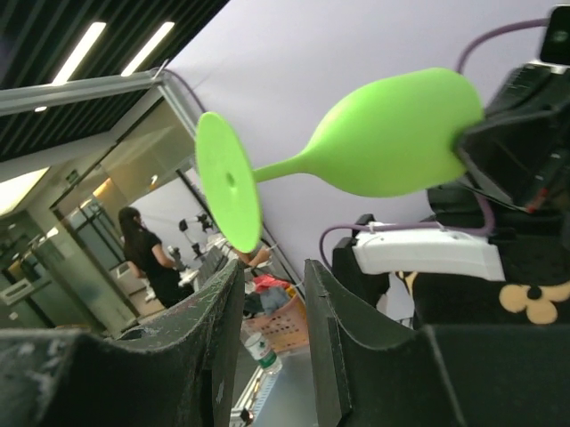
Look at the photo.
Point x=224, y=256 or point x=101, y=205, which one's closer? point x=224, y=256
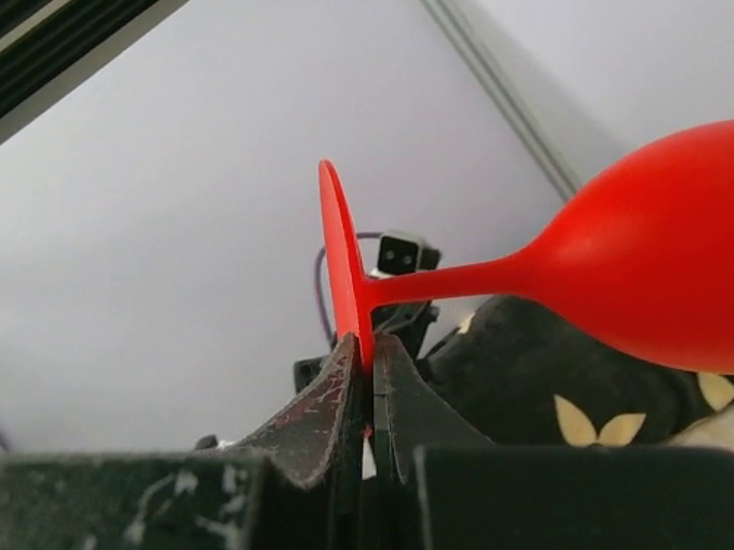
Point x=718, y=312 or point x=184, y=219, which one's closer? point x=718, y=312
